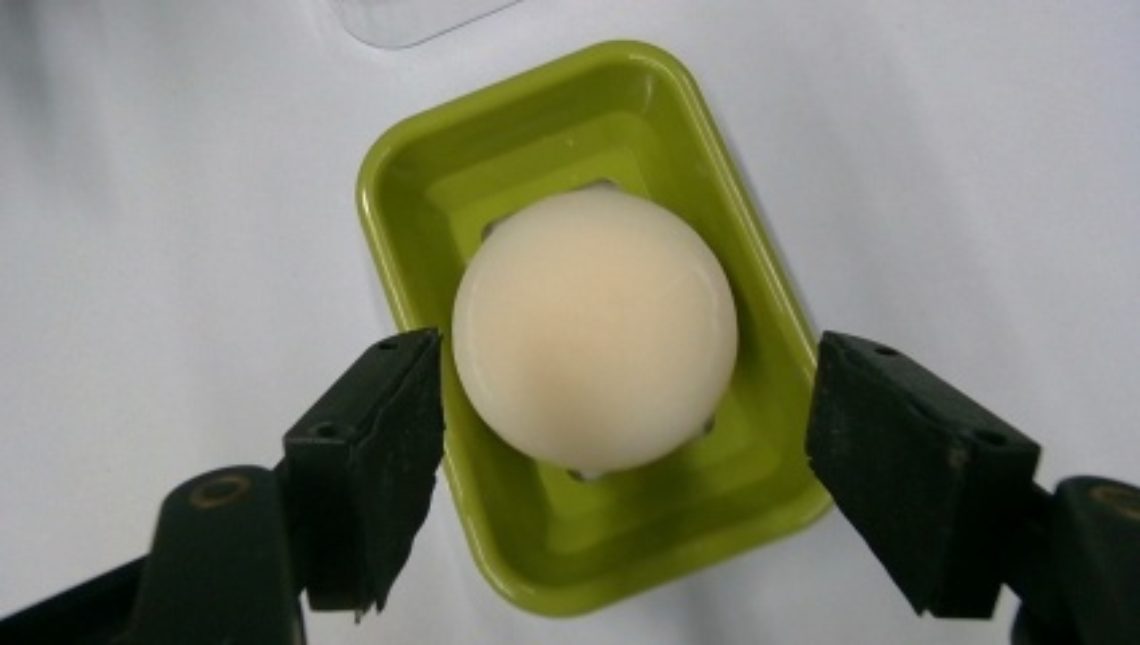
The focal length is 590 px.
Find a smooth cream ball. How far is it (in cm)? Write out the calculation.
Position in the image: (595, 348)
Edge pixels: (560, 193), (629, 469)
Size in pixels = sqrt((629 - 560)^2 + (469 - 193)^2) = 284 px
Actual size ≈ 6.5 cm
Depth = focal length * actual size / size in pixels = 590 * 6.5 / 284 = 13.5 cm
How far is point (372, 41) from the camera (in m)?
0.20
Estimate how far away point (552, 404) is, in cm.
12.7
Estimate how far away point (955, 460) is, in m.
0.07
